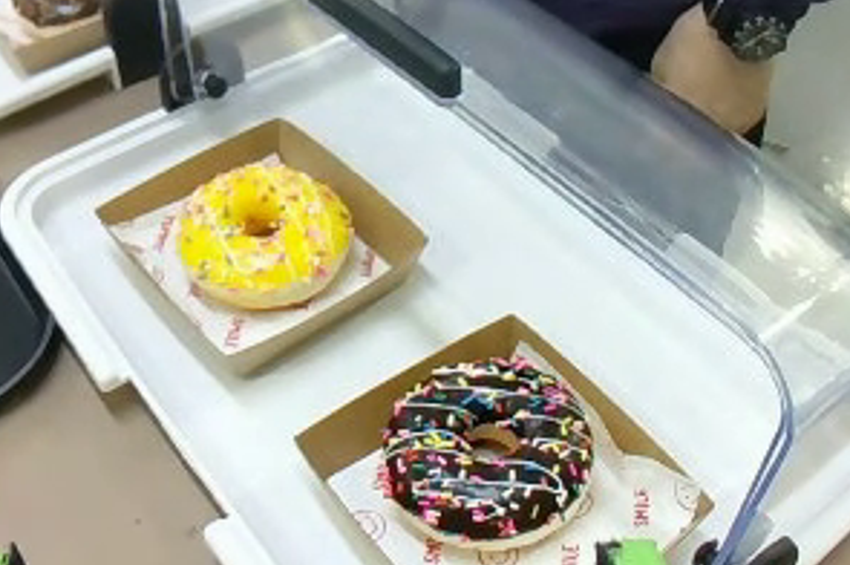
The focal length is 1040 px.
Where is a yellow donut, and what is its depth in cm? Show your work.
Location: (266, 232)
Endpoints: (177, 236), (350, 236)
Size in pixels = 350 - 177 = 173 px
True size ≈ 9.3 cm
Distance = focal length * true size / size in pixels = 1040 * 9.3 / 173 = 55.9 cm
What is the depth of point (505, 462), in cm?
44.0
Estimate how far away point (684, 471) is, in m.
0.45
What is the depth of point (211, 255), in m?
0.54
